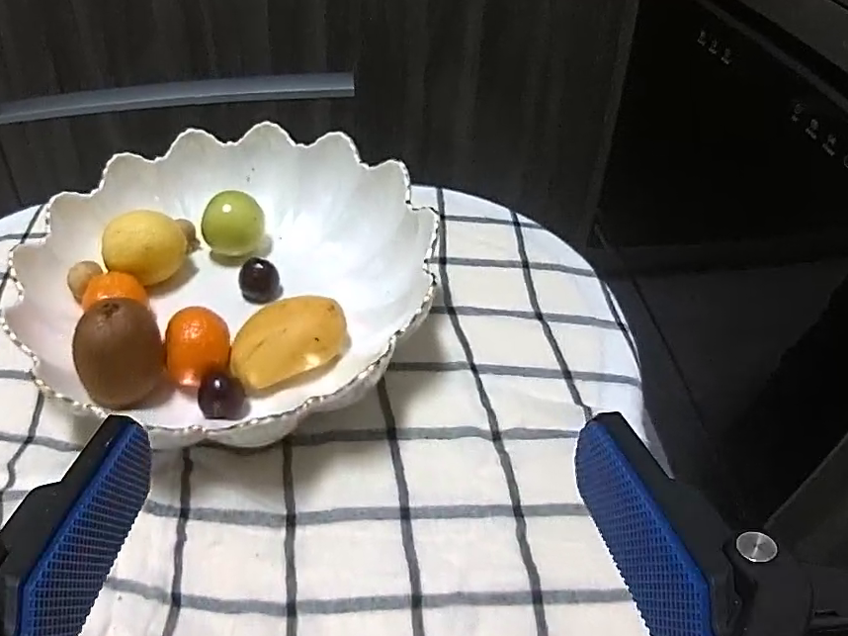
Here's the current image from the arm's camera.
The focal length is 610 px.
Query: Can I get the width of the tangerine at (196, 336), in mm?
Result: 39 mm
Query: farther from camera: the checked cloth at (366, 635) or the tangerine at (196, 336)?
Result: The tangerine
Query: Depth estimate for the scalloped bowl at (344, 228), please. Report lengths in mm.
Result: 455 mm
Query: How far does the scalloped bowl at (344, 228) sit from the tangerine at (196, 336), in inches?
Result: 6.1 in
